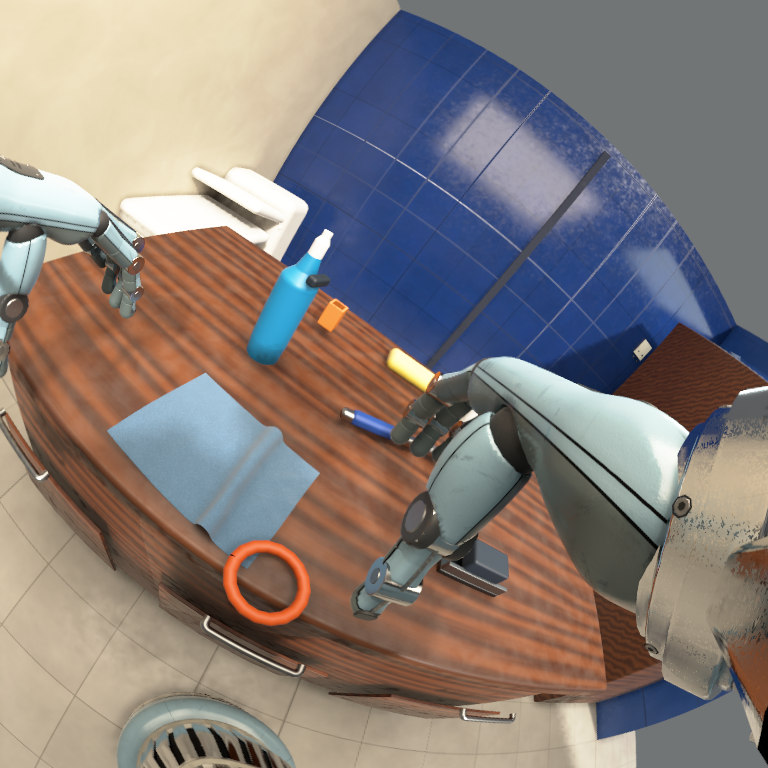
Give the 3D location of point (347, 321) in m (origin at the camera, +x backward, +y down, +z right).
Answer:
(-0.919, -0.178, -0.104)

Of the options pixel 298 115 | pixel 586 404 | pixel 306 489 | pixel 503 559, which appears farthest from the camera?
pixel 298 115

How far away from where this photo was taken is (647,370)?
1917 millimetres

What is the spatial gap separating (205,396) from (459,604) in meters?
0.52

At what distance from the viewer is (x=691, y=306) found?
6.192 feet

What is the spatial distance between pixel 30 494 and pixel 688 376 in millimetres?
3359

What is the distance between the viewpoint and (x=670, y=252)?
5.803 ft

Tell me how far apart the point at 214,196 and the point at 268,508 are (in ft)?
7.14

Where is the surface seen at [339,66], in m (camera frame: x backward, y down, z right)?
(-1.584, -2.321, -0.325)

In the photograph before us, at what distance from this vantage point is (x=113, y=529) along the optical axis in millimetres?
474

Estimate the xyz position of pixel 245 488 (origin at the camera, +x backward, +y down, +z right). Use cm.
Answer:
(-38.5, 13.5, -17.9)

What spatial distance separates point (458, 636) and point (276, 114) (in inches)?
102.64

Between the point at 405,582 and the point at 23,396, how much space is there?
0.76 metres

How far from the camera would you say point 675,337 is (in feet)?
5.77

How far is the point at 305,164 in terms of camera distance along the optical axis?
211.5 cm

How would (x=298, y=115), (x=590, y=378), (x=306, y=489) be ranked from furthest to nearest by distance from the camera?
(x=590, y=378), (x=298, y=115), (x=306, y=489)

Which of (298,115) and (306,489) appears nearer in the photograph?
(306,489)

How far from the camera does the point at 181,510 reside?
311 mm

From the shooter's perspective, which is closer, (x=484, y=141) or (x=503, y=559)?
(x=503, y=559)

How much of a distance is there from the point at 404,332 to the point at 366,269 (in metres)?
0.59

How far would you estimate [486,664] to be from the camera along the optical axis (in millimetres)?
362

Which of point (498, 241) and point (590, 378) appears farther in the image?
point (590, 378)

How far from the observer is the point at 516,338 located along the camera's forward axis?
2.43 m
